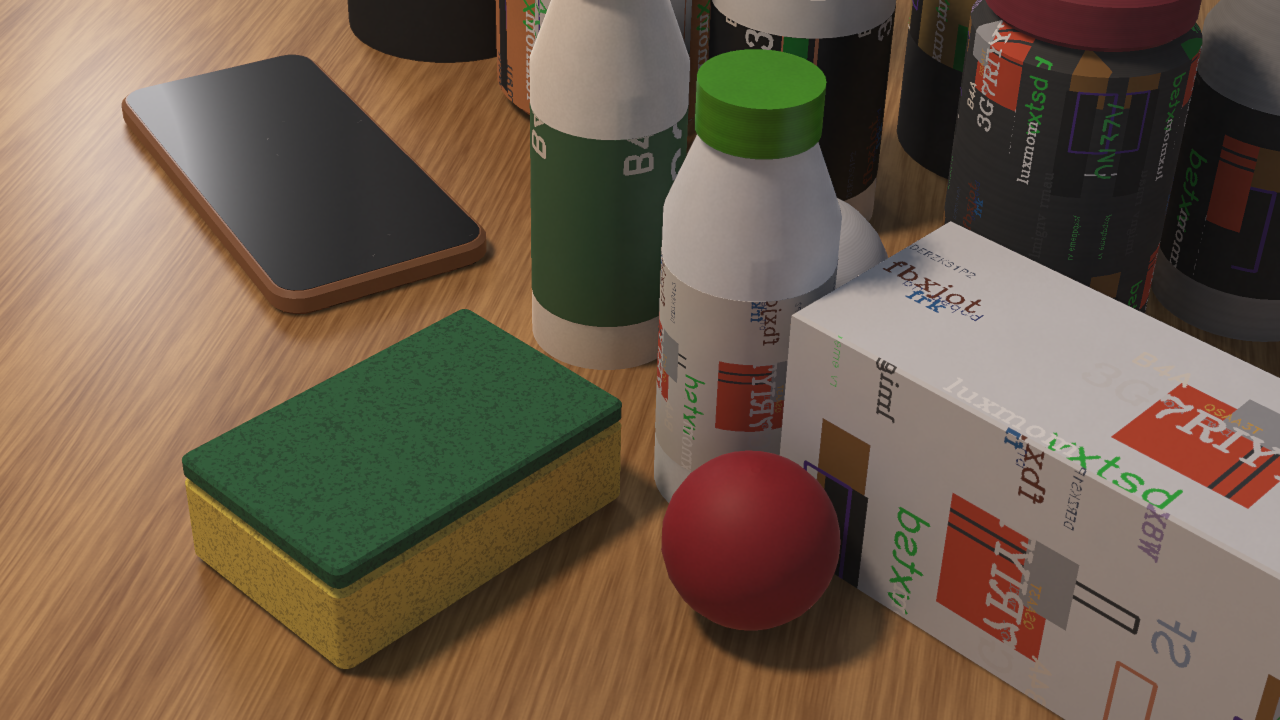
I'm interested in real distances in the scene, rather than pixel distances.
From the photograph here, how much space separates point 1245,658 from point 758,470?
116mm

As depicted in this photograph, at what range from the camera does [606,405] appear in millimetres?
488

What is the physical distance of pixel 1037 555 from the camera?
1.415 feet

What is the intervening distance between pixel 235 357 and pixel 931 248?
0.671 feet

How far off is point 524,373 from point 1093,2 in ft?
0.559

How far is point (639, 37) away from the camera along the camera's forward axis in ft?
1.646

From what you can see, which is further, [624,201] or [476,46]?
[476,46]

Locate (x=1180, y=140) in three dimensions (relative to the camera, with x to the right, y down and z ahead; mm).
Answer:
(145, -59, 518)

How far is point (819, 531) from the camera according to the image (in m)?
0.449

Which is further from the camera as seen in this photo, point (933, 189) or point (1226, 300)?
point (933, 189)

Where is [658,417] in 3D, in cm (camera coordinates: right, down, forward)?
(0.5, 1.5, 50.1)

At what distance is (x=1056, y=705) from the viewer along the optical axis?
44.7 cm

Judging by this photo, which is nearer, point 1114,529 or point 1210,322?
point 1114,529

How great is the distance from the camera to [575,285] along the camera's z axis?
1.773 ft

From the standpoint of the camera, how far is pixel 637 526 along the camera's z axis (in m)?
0.500

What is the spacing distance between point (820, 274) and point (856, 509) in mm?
58

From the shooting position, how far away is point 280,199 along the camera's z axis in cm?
61.2
